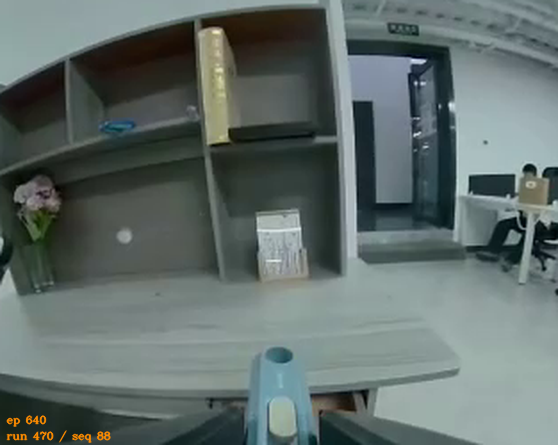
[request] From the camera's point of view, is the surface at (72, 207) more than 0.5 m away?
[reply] Yes.
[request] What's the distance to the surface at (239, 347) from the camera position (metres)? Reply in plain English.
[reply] The surface at (239, 347) sits about 0.304 m away.
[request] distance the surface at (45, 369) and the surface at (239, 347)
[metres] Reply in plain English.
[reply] About 0.269 m, straight-line.
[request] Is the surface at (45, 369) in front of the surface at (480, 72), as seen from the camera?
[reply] Yes.
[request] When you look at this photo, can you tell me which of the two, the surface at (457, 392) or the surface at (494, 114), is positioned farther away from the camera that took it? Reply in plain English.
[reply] The farther one is the surface at (494, 114).
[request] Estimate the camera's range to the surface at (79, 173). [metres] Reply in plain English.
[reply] Roughly 0.645 m.
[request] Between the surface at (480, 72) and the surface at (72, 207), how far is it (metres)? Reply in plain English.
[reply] Best guess: 4.224 m.
